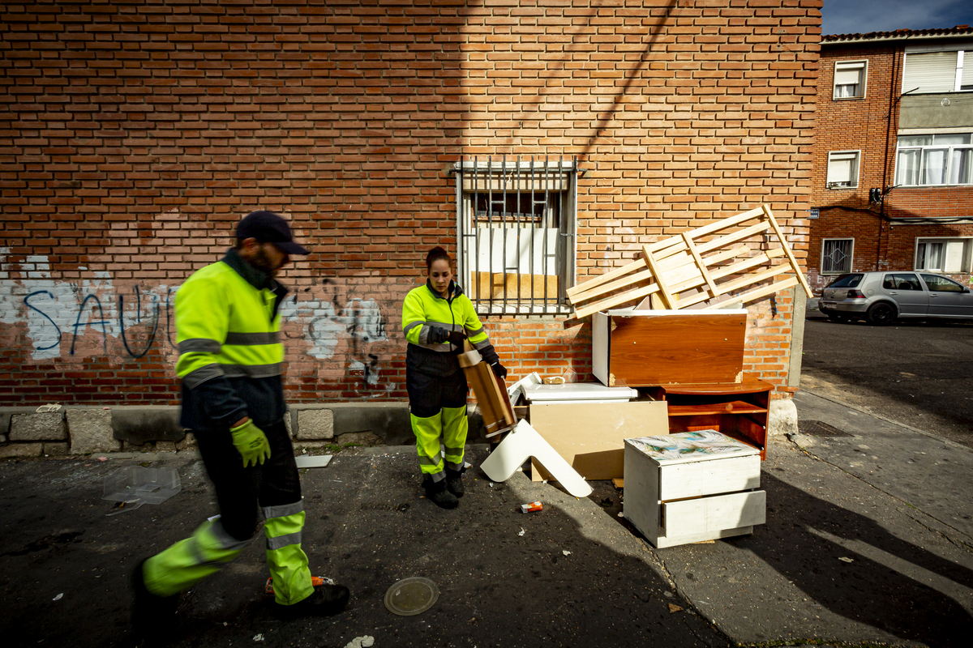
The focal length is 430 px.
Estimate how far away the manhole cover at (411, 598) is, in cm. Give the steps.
Endpoints: (384, 596), (438, 596)
Physical span ≈ 30.5 cm
Span in pixels = 438 − 384 = 54 px
Depth = focal length × physical span ÷ span in pixels = 430 × 30.5 ÷ 54 = 242.9 cm
